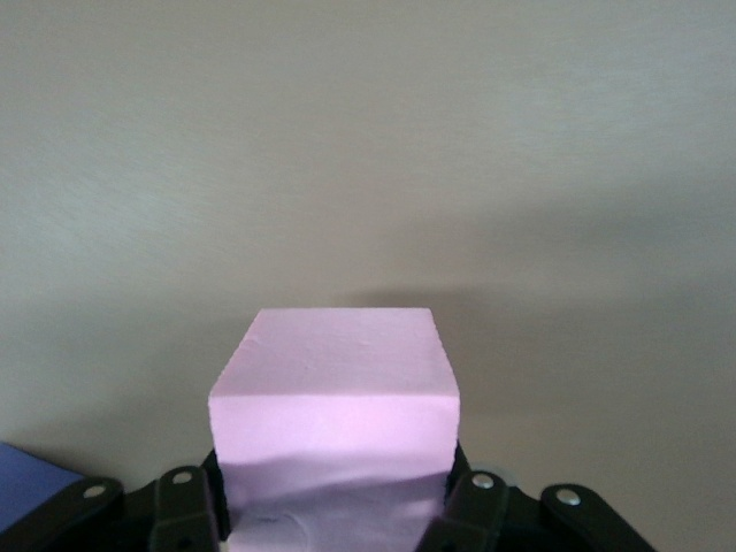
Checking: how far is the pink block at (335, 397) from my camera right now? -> 10.9 cm
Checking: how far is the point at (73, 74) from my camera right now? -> 20.6 cm
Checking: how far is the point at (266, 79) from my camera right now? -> 20.7 cm
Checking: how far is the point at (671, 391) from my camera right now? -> 23.3 cm
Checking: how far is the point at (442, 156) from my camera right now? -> 21.3 cm
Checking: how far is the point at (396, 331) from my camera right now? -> 14.7 cm
